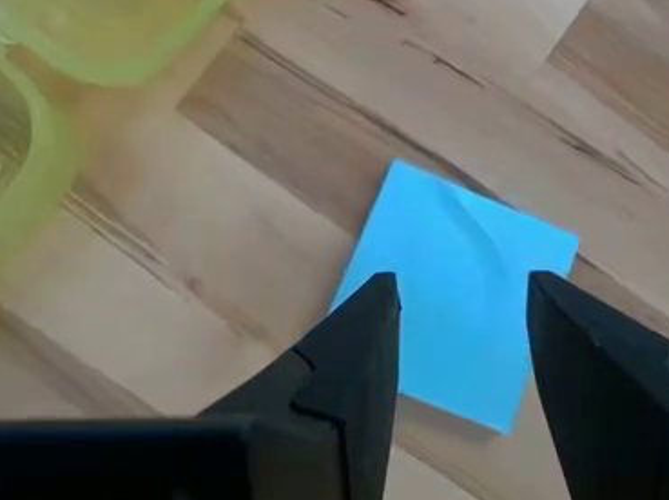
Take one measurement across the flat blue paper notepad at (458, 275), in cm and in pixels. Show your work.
Actual span: about 7.6 cm
Opposite edges: (408, 397), (490, 202)
Apparent span = sqrt((490 - 408)^2 + (397 - 202)^2) = 212 px
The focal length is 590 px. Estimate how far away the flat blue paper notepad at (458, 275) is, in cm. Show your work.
Depth = focal length * actual span / apparent span = 590 * 7.6 / 212 = 21.2 cm
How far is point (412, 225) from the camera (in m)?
0.215
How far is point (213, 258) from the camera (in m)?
0.210
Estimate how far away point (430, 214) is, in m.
0.217
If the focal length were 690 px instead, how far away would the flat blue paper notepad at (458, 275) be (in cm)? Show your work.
Depth = focal length * actual span / apparent span = 690 * 7.6 / 212 = 24.7 cm
